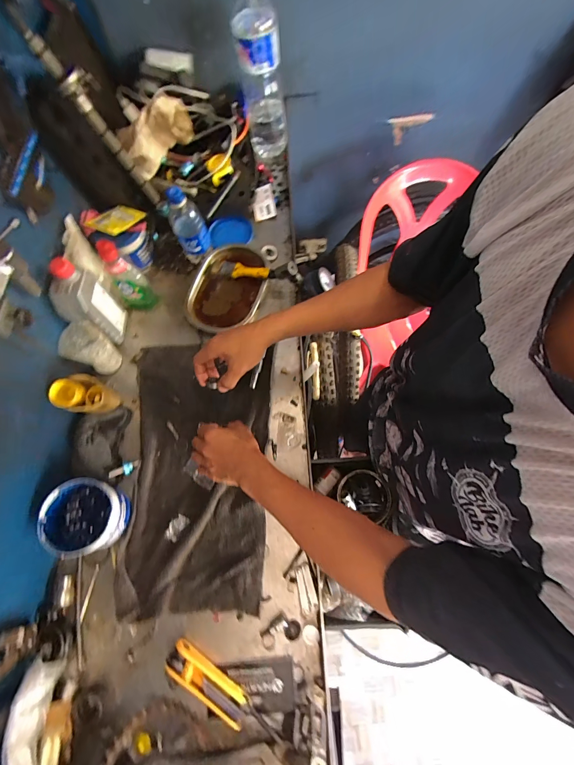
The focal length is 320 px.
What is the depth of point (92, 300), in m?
0.567
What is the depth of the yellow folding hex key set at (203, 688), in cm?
46.1
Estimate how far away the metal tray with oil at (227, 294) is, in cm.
68.6
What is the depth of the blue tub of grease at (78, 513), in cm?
50.1
